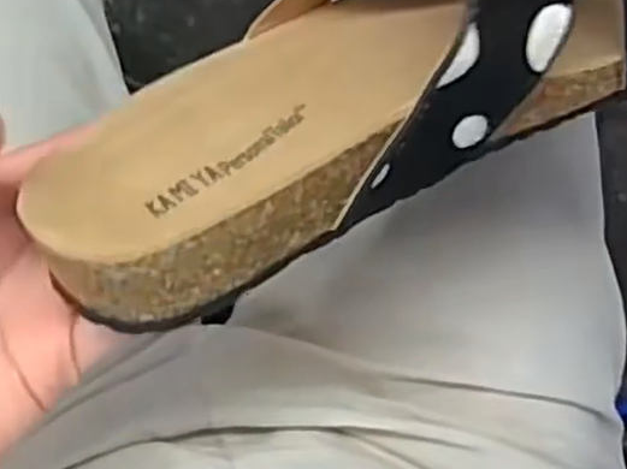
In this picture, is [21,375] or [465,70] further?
[21,375]

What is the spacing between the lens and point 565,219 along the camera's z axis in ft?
1.36

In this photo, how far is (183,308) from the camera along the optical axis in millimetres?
229

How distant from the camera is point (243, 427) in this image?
0.37 meters

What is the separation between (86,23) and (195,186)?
0.695 ft

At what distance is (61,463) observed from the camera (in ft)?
1.19

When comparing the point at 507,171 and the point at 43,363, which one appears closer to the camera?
the point at 43,363

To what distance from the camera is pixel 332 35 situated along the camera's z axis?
0.941 feet

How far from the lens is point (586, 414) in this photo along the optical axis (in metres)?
0.43

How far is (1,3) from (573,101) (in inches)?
10.27

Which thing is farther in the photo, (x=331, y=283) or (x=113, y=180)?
(x=331, y=283)

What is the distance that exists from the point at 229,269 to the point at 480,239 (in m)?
0.21

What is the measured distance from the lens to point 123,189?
0.818 feet

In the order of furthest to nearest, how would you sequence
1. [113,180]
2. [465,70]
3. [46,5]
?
[46,5], [113,180], [465,70]

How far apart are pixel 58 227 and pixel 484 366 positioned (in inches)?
9.38

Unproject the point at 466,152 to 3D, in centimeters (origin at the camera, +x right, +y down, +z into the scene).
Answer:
(4.3, -2.3, 25.1)

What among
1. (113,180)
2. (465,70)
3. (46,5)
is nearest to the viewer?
(465,70)

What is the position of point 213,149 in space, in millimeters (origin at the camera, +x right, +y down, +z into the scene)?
(-29, -25, 261)

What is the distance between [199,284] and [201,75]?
0.264 feet

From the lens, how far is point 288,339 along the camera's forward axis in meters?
0.43

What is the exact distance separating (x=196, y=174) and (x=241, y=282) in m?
0.04

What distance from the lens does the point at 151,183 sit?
0.831ft

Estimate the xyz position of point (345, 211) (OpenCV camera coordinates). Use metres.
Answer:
(0.009, -0.006, 0.242)
